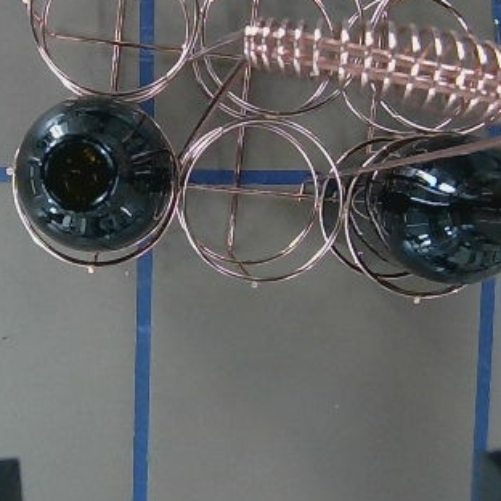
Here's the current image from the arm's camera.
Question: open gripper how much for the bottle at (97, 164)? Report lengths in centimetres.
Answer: About 7 cm

